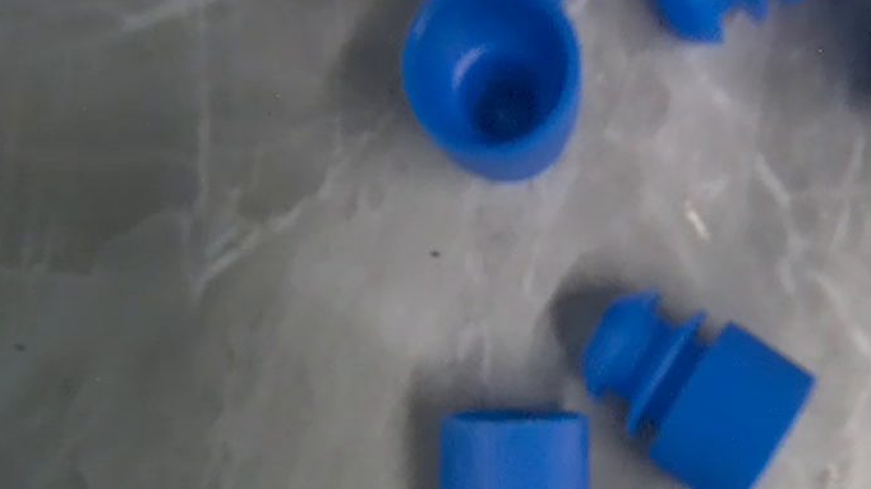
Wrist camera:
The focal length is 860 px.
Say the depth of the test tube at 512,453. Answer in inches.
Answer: 3.3
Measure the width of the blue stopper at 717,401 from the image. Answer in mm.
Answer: 13
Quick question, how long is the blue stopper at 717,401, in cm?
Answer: 2.0
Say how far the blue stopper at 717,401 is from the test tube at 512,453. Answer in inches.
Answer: 0.8
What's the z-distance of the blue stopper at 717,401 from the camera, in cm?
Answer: 7.9
